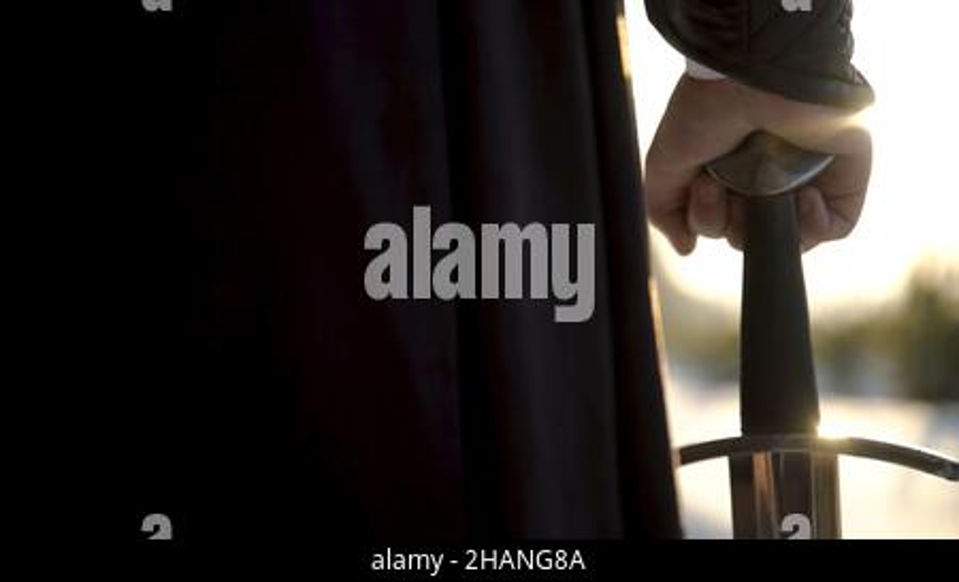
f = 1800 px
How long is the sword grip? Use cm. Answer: 10.3
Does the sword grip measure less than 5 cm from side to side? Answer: yes
